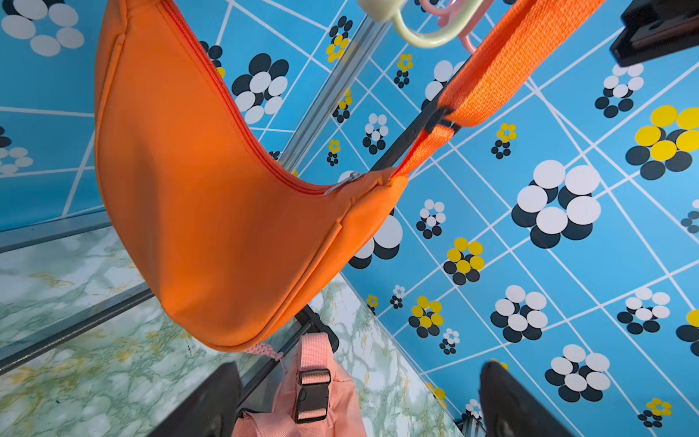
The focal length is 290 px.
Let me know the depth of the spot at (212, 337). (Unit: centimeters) 20.8 cm
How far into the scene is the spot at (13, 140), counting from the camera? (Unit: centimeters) 32.2 cm
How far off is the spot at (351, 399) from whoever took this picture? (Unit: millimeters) 468 mm
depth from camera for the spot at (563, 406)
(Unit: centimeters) 58.6 cm
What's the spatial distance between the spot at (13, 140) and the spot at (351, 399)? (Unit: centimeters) 53.2 cm
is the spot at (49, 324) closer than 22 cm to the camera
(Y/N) N
